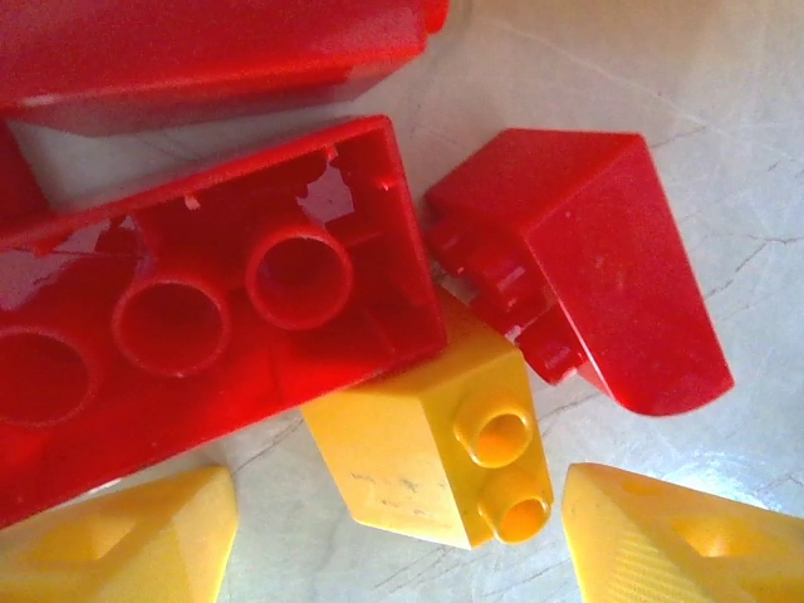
If the arm is centered on the upturned red lego near <226, 302> and needs to be centered on the yellow lego near <434, 446>, does it move right or left in the camera view? right
If I drag the upturned red lego near <226, 302> straight toward the red sloped lego near <591, 264>, which way does it move in the image, right or left? right
If a box is put right beside the yellow lego near <434, 446> on its left-hand side in the picture, is it horizontally closer to the red sloped lego near <591, 264> than the yellow lego near <434, 446> is? no
If the photo is revealed on screen with an upward wipe, which of the yellow lego near <434, 446> or the upturned red lego near <226, 302> shows up first? the yellow lego
